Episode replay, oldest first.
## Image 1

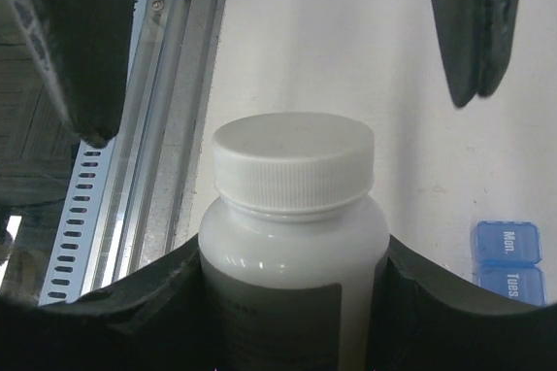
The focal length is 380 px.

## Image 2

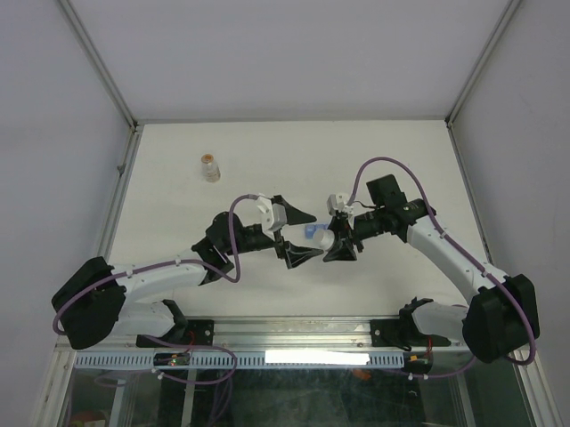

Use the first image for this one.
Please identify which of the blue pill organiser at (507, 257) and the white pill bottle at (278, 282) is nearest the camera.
The white pill bottle.
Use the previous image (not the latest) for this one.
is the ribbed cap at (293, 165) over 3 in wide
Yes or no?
No.
